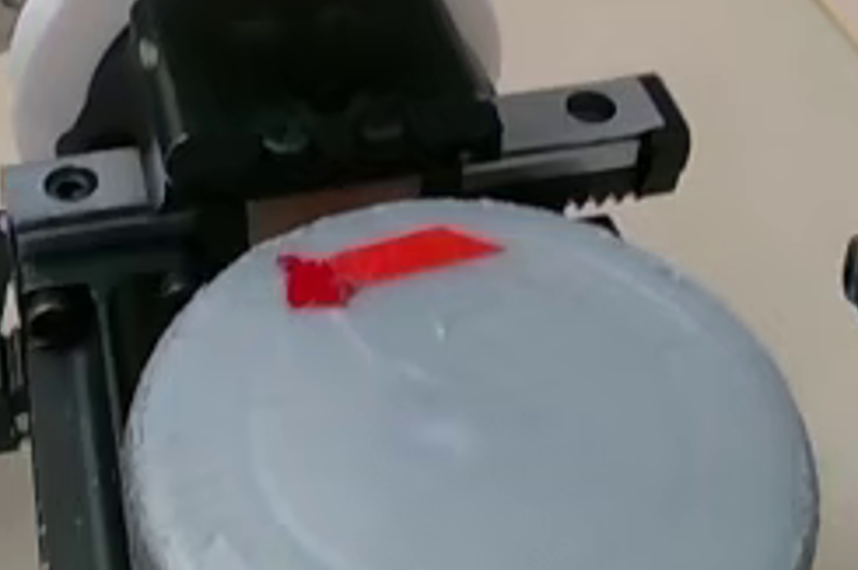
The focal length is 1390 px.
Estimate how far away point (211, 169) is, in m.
0.14
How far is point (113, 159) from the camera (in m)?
0.15
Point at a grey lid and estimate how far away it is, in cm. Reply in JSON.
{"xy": [478, 519], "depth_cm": 8.9}
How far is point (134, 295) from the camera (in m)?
0.14
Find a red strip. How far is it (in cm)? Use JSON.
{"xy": [323, 281], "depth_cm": 10.7}
